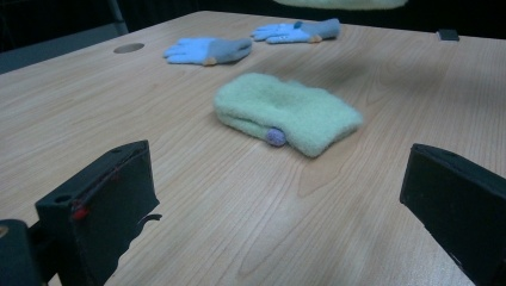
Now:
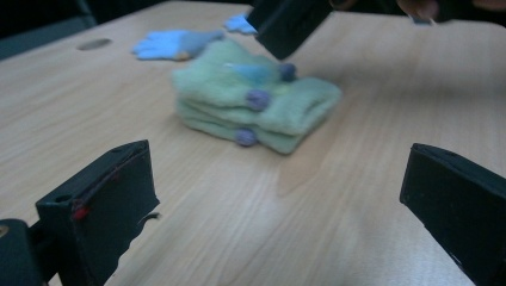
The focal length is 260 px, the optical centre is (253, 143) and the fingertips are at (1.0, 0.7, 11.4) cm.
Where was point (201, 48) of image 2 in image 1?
[228, 54]
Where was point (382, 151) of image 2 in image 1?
[403, 160]
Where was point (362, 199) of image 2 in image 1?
[381, 204]
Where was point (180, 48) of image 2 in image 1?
[209, 54]
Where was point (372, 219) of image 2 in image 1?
[392, 224]
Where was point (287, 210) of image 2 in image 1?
[307, 209]
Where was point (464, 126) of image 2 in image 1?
[491, 141]
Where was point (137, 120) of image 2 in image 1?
[168, 118]
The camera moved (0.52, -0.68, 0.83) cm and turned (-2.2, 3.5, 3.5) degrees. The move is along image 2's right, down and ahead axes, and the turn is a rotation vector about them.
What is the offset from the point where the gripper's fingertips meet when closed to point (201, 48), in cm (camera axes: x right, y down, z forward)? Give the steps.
Match in image 1: (228, 54)
Lens distortion: small
Without the rotation = (228, 54) rotated by (2.2, -3.5, -3.5) degrees = (206, 44)
Shift in x = 206 - 201 = 5 px, too small to triangulate
Estimated depth ≈ 31.1 cm
Right of the camera = (x - centre x) × depth / focal length = (201 - 253) × 31.1 / 260 = -6.2 cm
Down from the camera = (y - centre y) × depth / focal length = (48 - 143) × 31.1 / 260 = -11.4 cm
Offset = (right, down, depth) - fingertips = (-6.2, -11.4, 31.1) - (1.0, 0.7, 11.4) = (-7.2, -12.1, 19.7) cm
If I closed now, would that point be between the fingertips? no
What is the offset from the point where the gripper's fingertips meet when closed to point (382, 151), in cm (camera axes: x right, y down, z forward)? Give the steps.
Match in image 1: (403, 160)
Lens distortion: small
Without the rotation = (403, 160) rotated by (2.2, -3.5, -3.5) degrees = (383, 141)
Shift in y = 141 - 151 = -10 px
Pixels from centre = 141 - 143 = -2 px
Depth = (focal length × move down - pixels from centre × move ahead) / shift = (260 × (-0.68) - (-2) × 0.83) / (-10) = (-176.8 - (-1.66)) / (-10) = -175.14 / (-10) = 17.5 cm
Right of the camera = (x - centre x) × depth / focal length = (382 - 253) × 17.5 / 260 = 8.7 cm
Down from the camera = (y - centre y) × depth / focal length = (151 - 143) × 17.5 / 260 = 0.5 cm
Offset = (right, down, depth) - fingertips = (8.7, 0.5, 17.5) - (1.0, 0.7, 11.4) = (7.7, -0.2, 6.1) cm
If I closed now, would that point be between the fingertips? no
